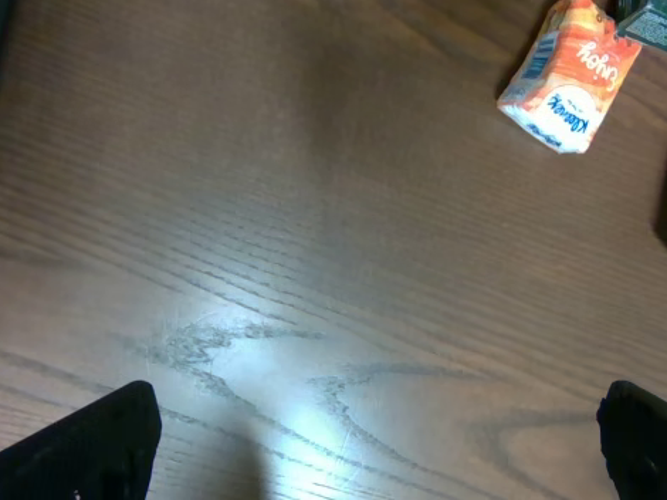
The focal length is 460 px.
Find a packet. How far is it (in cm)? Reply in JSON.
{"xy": [559, 94], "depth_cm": 24.4}
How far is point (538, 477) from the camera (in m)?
0.322
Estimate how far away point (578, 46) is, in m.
0.242
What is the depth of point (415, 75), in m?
0.269
